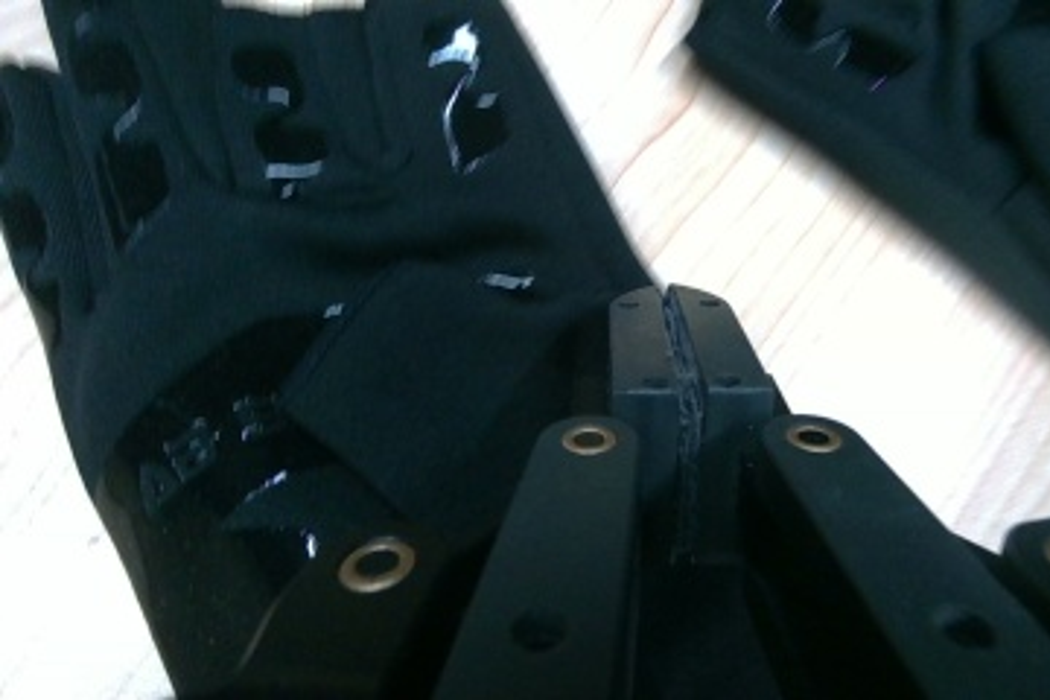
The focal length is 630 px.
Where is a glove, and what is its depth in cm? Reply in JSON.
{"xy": [325, 261], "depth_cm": 10.6}
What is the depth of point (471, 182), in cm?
11.5
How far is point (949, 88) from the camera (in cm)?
13.8
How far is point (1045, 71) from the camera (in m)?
0.145
